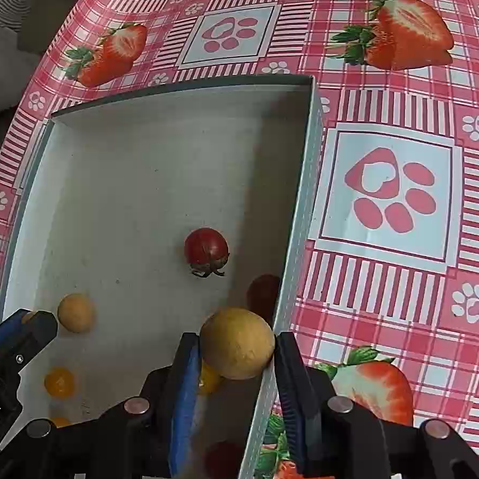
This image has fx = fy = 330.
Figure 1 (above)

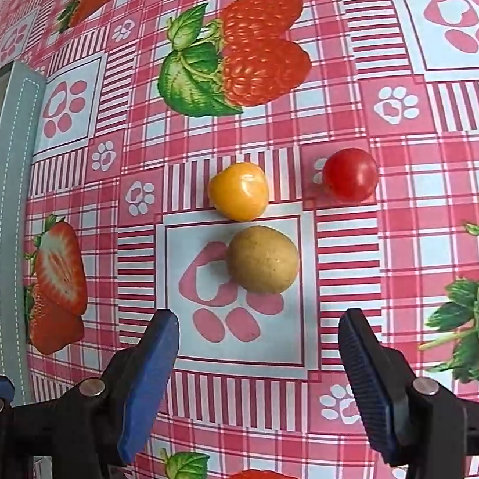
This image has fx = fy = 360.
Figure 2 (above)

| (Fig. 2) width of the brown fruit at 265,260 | 0.029 meters. |
